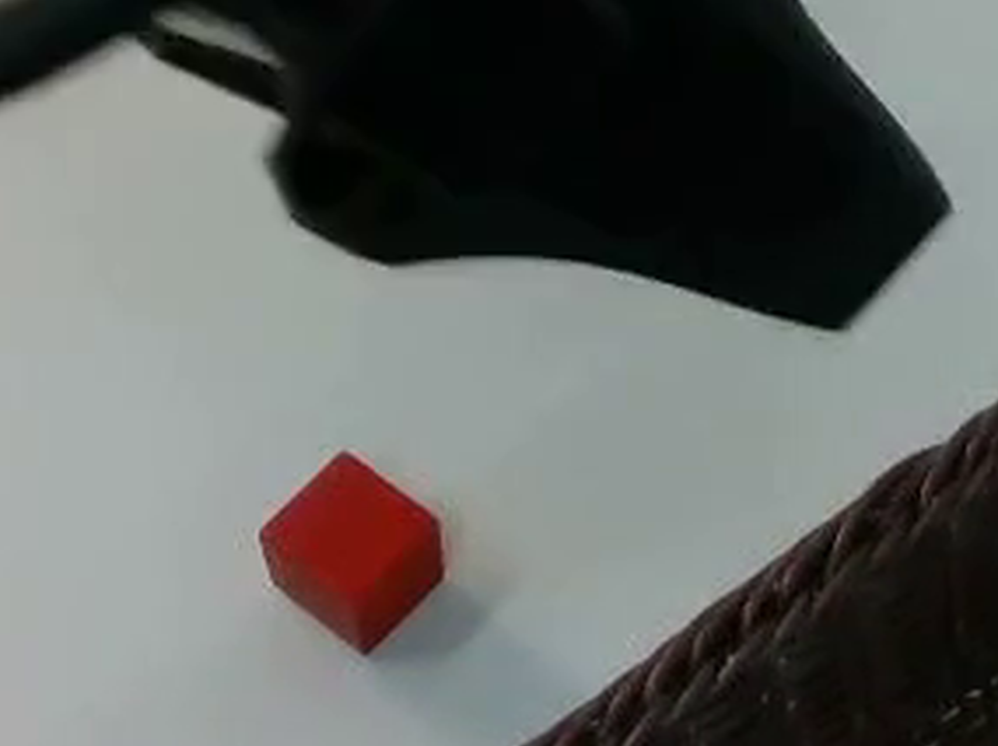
The red block @ [355, 551] sits nineteen inches from the camera.
